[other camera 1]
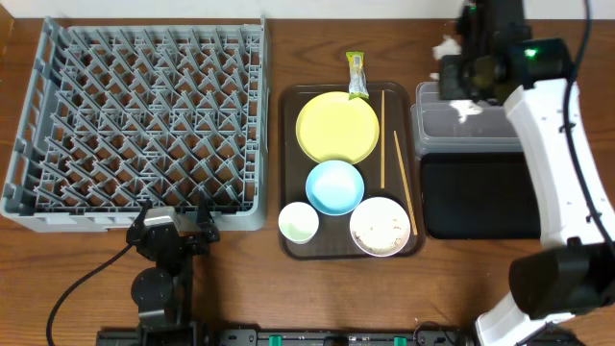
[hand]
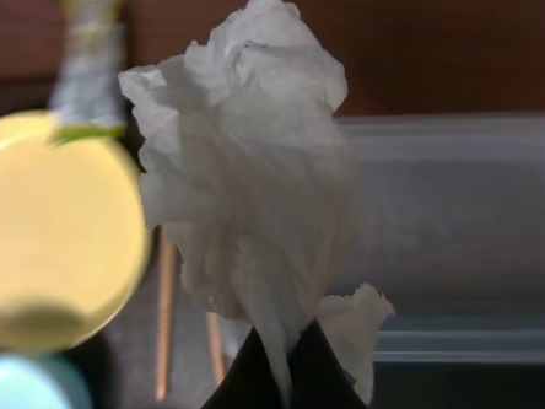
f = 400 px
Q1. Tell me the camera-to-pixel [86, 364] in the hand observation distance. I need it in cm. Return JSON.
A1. {"result_cm": 32.7}

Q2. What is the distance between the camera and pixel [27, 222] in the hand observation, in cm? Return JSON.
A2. {"result_cm": 32.9}

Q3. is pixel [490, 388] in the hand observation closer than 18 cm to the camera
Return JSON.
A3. {"result": false}

